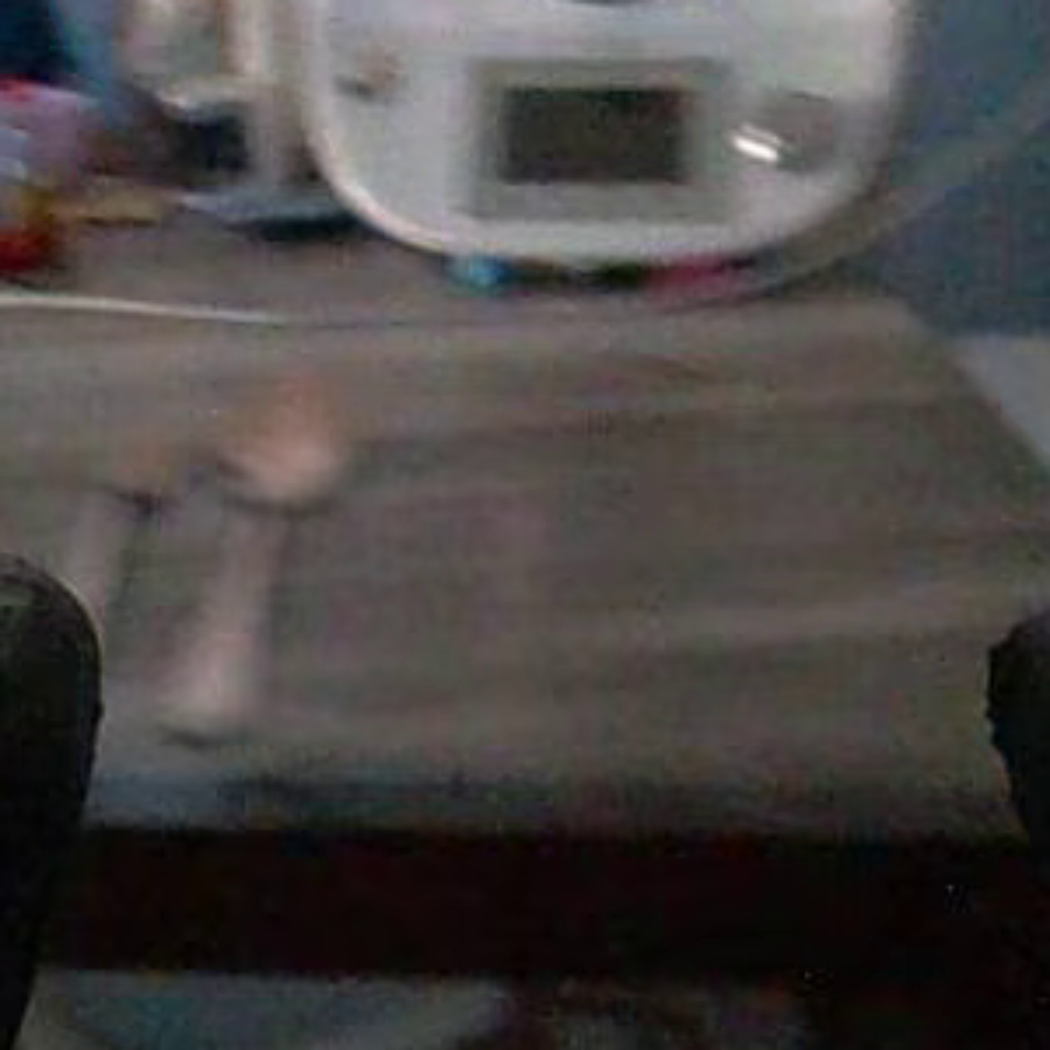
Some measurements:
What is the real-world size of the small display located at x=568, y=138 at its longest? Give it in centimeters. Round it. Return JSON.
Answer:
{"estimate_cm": 9}
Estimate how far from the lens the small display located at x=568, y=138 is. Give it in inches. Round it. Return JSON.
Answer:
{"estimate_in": 26}
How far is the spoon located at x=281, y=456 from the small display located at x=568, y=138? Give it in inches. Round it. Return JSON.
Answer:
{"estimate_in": 10}
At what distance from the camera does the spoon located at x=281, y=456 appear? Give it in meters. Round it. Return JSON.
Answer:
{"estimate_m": 0.49}
